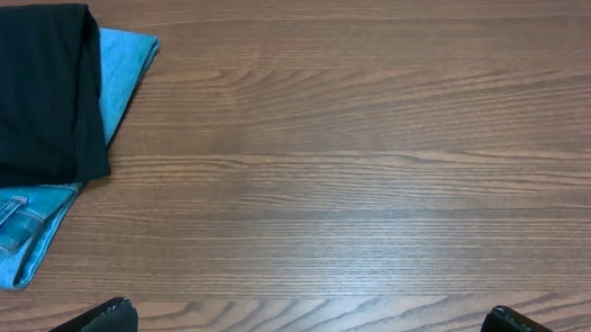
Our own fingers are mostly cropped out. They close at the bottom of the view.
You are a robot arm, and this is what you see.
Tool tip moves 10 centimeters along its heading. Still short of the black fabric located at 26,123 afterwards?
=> yes
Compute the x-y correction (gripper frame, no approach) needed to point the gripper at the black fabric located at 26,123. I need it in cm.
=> left: 27.8; down: 2.4
